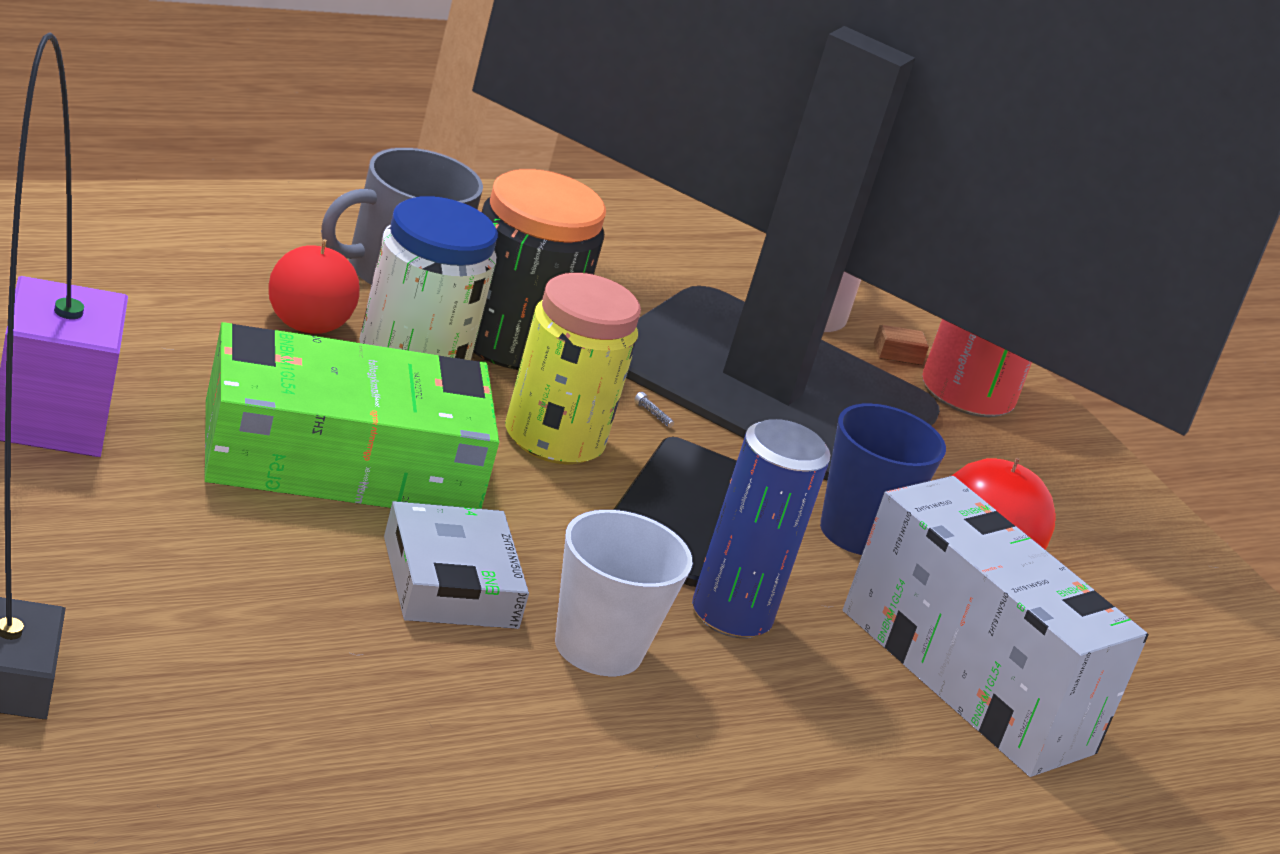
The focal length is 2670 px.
Q: At what distance from the camera does the box located at x=347, y=420 appear in m?
A: 1.65 m
Q: Tell me the distance between the monitor located at x=929, y=179 and the jar located at x=534, y=252. I need it in m.
A: 0.27 m
Q: Distance of the spot at pixel x=362, y=357 relative to the box located at x=347, y=420 in m?
A: 0.08 m
Q: What is the depth value of the jar located at x=534, y=252 in m?
A: 1.82 m
Q: What depth does the camera see the monitor located at x=929, y=179 at in m?
A: 1.82 m
Q: Does the spot at pixel x=344, y=789 lie farther from the camera than the spot at pixel x=665, y=390?
A: no
Q: Give me the depth of the spot at pixel x=362, y=357. I need it in m.
A: 1.71 m
